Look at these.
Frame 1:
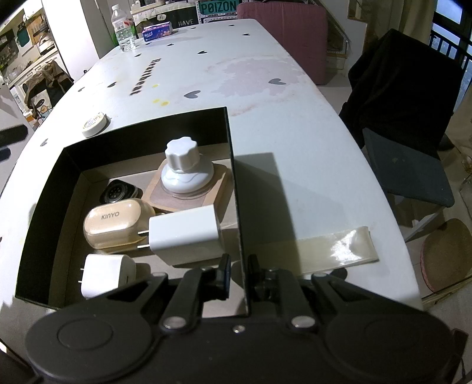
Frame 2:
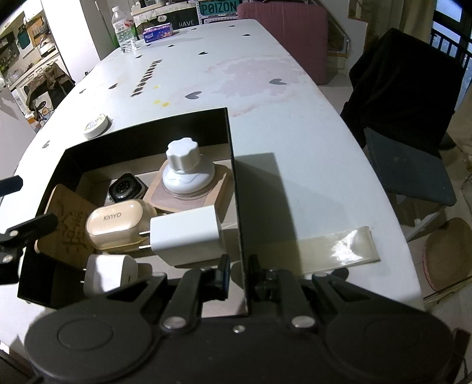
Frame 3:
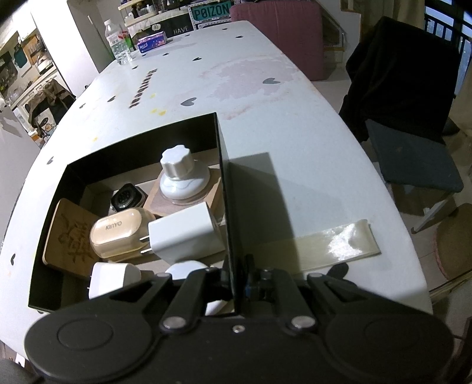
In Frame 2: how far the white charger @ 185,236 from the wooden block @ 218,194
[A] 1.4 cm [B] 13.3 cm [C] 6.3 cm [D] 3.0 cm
C
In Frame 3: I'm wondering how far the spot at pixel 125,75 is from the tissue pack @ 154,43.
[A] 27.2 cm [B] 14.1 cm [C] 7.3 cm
A
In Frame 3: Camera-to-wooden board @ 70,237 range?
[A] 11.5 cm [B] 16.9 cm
B
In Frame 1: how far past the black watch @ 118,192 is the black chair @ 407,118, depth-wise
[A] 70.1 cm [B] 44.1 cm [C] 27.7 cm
B
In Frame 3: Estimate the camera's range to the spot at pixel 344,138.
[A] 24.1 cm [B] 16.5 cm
A
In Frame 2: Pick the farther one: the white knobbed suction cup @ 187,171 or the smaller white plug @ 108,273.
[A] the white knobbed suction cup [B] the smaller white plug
A
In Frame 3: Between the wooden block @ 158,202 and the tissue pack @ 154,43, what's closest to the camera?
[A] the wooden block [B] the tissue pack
A
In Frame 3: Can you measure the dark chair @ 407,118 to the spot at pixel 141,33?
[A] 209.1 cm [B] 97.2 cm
A
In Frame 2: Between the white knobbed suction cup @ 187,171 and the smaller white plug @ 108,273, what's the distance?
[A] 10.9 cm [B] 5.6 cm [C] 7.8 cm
A
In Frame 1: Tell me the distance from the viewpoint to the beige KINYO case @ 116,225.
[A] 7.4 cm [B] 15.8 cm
B
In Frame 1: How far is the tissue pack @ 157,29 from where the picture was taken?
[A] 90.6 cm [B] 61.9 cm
B
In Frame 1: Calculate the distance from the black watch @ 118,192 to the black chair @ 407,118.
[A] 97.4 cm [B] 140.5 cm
A
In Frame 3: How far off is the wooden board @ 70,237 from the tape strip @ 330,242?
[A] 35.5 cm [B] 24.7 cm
B
